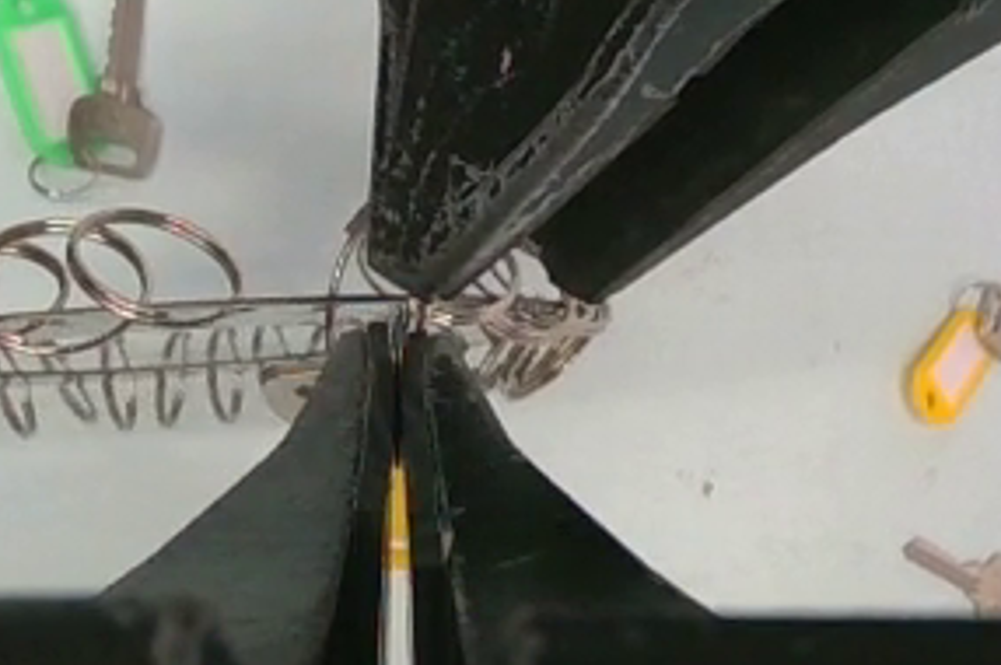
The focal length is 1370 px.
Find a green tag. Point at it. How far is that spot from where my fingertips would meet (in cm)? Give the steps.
Where the fingertips would meet: at (400, 356), depth: about 14.9 cm
Green tag: at (33, 33), depth: about 35.8 cm
Forward = object depth - fingertip depth = 35.8 - 14.9 = 20.9 cm
Right of the fingertips: about -9.8 cm
Down from the fingertips: about -6.1 cm
Distance = sqrt(forward^2 + right^2 + down^2) = sqrt(20.9^2 + (-9.8)^2 + (-6.1)^2) = 23.9 cm
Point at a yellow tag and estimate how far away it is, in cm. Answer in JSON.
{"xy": [950, 369], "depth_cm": 44.8}
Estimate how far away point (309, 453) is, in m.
0.10
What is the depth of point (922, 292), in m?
0.46
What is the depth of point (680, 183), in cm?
14.2
